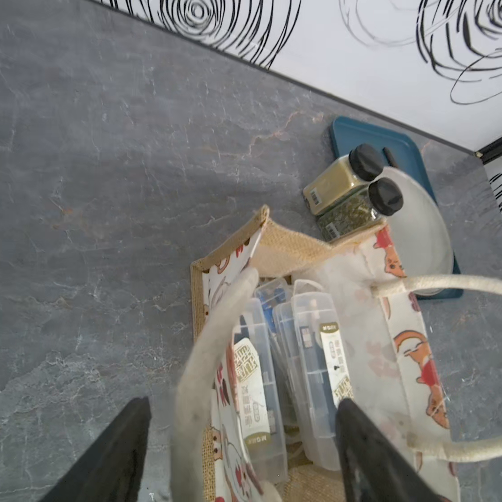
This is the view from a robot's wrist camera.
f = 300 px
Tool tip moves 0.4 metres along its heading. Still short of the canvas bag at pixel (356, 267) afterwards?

no

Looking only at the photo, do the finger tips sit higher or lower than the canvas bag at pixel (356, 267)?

lower

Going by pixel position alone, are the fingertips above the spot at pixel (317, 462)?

yes

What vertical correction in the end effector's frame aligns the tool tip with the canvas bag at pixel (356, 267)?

down by 0.056 metres

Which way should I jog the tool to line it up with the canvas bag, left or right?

right

